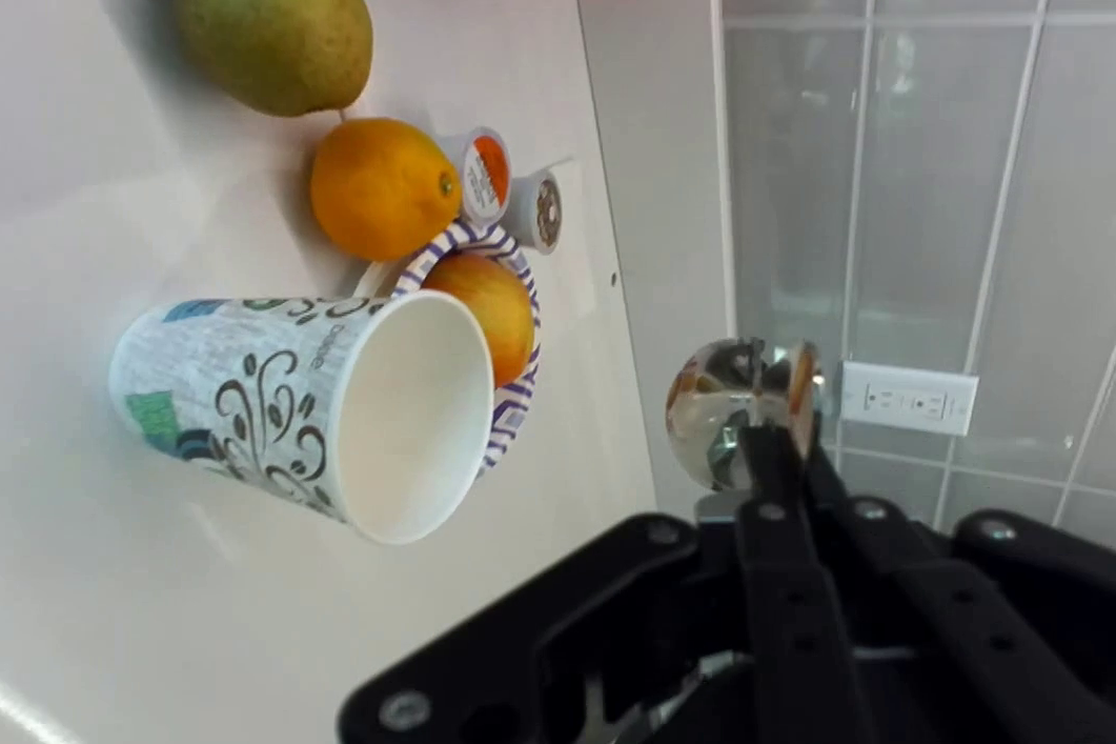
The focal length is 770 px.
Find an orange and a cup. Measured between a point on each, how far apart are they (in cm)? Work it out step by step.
Orange: pixel (386, 193), depth ≈ 32.8 cm
Cup: pixel (316, 396), depth ≈ 22.7 cm
Difference in the image plane ≈ 8.6 cm
Depth difference = 32.8 - 22.7 = 10.1 cm
Distance = √(difference in the image plane² + depth difference²) = √(8.6² + 10.1²) = 13.3 cm
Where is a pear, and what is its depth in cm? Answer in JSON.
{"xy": [283, 51], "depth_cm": 26.4}
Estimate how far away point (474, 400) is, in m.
0.298
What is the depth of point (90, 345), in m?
0.264
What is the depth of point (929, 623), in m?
0.093
